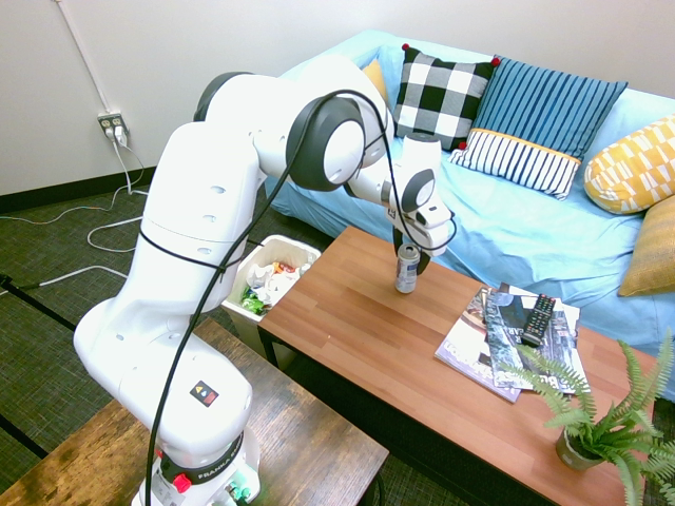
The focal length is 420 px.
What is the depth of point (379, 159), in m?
0.636
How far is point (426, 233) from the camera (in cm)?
93.8
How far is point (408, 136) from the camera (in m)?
0.850
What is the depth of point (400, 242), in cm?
107.2
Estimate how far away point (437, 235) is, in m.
0.908
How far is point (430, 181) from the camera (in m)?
0.825
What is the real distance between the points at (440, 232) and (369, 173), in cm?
21.0
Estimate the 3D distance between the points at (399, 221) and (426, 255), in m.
0.107
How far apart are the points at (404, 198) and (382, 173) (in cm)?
6.8
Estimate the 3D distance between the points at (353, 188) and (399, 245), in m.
0.273
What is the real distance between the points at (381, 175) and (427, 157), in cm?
10.1
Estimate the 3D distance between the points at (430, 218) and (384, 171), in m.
0.155
